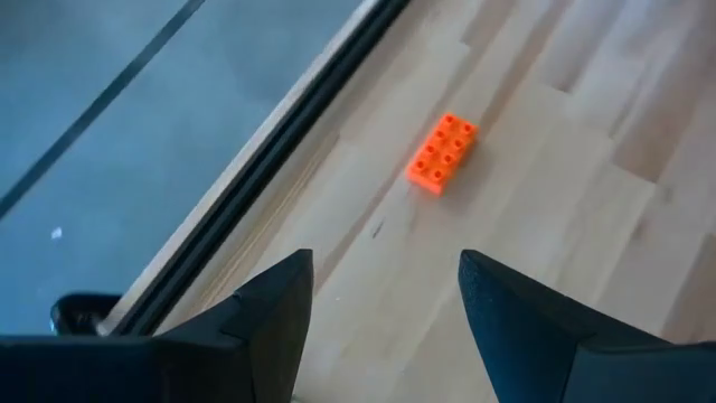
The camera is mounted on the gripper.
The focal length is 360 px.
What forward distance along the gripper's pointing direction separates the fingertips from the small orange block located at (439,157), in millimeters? 196 mm
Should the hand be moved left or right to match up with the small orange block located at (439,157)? right
